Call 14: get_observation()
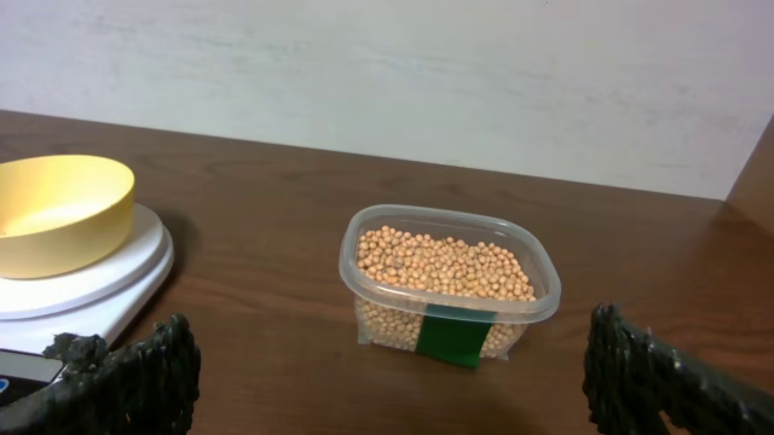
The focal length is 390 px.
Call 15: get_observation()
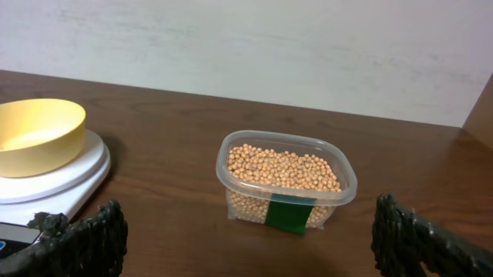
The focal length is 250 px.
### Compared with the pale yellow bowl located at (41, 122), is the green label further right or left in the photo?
right

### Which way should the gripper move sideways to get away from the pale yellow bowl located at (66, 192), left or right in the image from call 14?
right

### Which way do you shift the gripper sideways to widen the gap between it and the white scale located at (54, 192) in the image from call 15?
right

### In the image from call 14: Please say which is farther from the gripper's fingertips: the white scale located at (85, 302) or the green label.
white scale

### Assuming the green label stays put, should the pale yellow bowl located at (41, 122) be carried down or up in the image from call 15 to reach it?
down

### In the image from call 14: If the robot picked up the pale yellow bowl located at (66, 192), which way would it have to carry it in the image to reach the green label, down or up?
down

